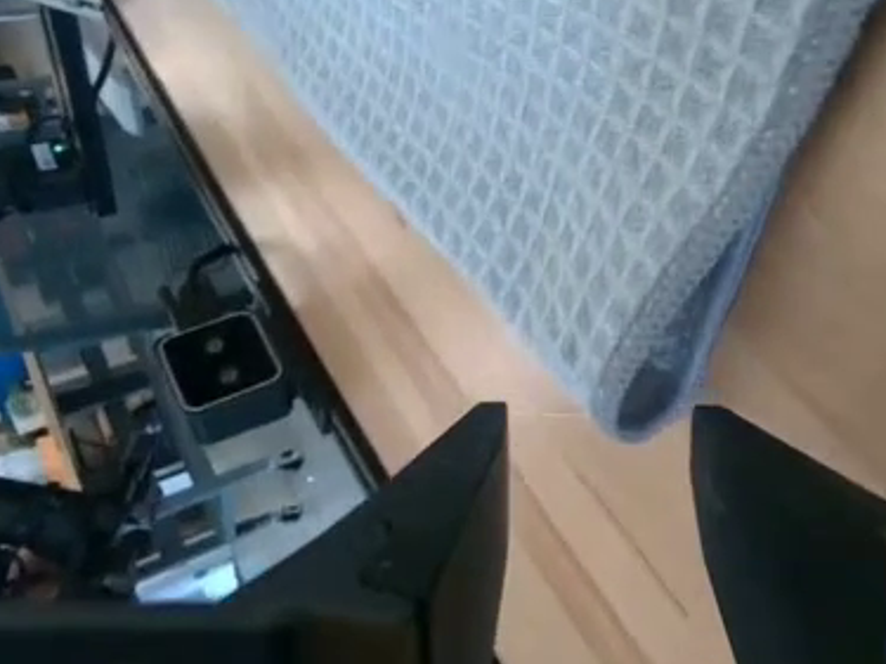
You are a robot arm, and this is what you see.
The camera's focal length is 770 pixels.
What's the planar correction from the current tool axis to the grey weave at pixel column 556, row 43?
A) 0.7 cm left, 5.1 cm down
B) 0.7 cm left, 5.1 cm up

B

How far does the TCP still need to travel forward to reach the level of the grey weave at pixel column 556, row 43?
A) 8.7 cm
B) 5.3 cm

B

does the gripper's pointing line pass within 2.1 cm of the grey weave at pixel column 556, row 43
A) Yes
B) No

B

